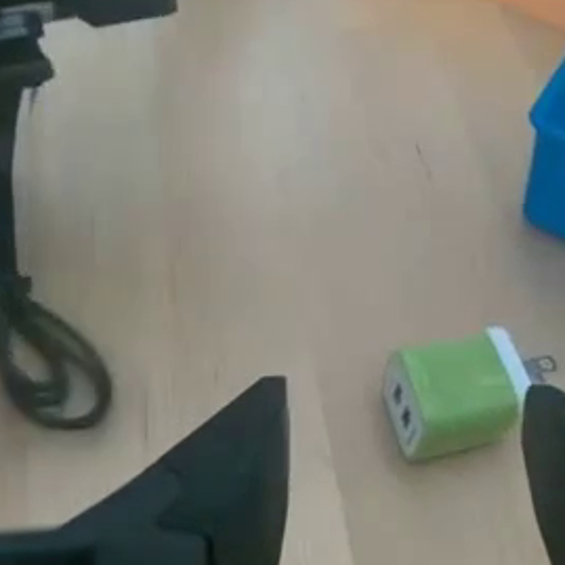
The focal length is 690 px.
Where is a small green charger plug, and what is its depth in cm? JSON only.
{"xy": [452, 395], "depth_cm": 21.0}
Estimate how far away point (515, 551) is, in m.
0.219
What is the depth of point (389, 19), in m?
0.359
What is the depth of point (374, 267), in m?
0.271
